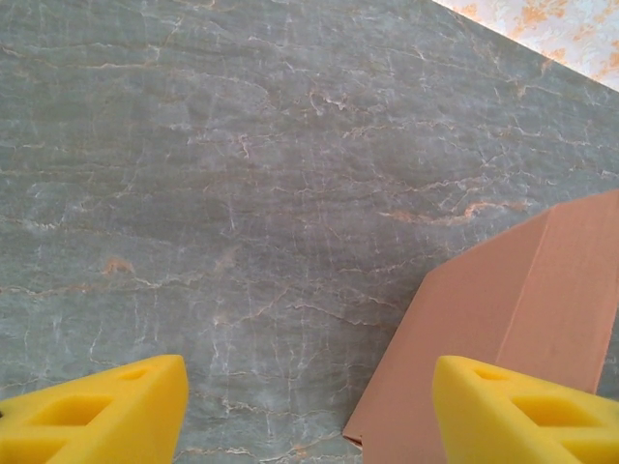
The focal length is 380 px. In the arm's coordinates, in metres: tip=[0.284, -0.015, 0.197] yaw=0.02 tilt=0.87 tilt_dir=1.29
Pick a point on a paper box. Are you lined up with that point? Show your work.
Paper box: at (523, 304)
Spot straight below the gripper: (224, 378)
Error right in the image: about 0.103 m
Error up in the image: about 0.026 m
Image right, in the arm's axes = (cos(yaw), sin(yaw)) = (cos(0.02), sin(0.02)) = (1.000, 0.020)
Image up, in the arm's axes = (-sin(yaw), cos(yaw)) = (-0.020, 1.000)
Move = error right * image right + error up * image up = 0.103 * (1.000, 0.020) + 0.026 * (-0.020, 1.000) = (0.102, 0.028) m
Goal = tip + move = (0.284, -0.015) + (0.102, 0.028) = (0.386, 0.013) m
Length of the move = sqrt(0.102^2 + 0.028^2) = 0.106 m
Lined up (within 0.02 m)? 0.106 >= 0.02, so no
